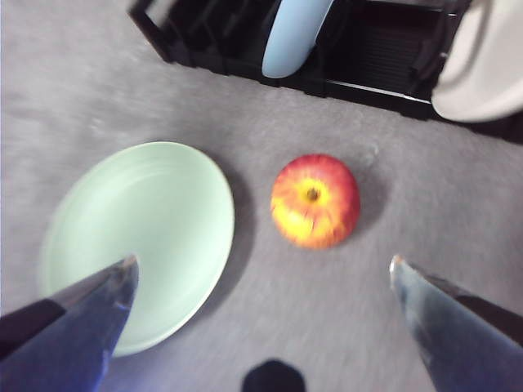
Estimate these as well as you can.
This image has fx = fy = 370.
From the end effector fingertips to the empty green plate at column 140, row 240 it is 11 in.
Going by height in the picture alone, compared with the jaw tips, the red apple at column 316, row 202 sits higher.
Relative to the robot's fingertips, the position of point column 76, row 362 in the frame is lower.
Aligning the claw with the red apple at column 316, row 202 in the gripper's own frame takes 1 in to the right and 1 in down.
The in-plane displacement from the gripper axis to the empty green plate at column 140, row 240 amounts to 5 in to the left and 4 in down.
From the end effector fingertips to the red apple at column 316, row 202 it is 5 in.
